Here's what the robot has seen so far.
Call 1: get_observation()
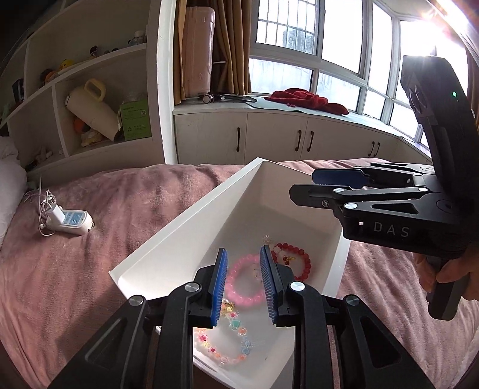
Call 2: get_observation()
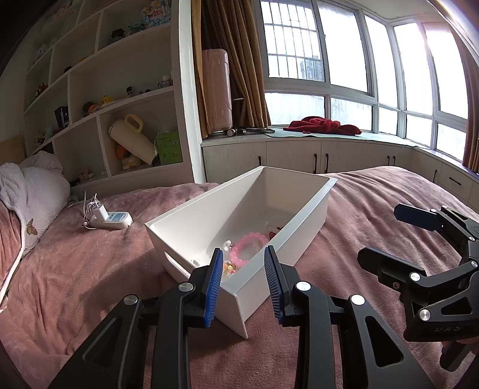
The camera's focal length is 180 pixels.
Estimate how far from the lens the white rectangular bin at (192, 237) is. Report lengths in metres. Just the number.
0.300

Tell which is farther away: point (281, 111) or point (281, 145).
point (281, 111)

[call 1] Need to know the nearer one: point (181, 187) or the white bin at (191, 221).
white bin at (191, 221)

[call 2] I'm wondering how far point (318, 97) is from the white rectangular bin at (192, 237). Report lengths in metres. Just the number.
1.769

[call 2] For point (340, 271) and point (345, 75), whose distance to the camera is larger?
point (345, 75)

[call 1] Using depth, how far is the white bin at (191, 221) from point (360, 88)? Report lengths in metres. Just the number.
2.224

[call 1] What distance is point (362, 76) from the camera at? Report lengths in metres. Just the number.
1.270

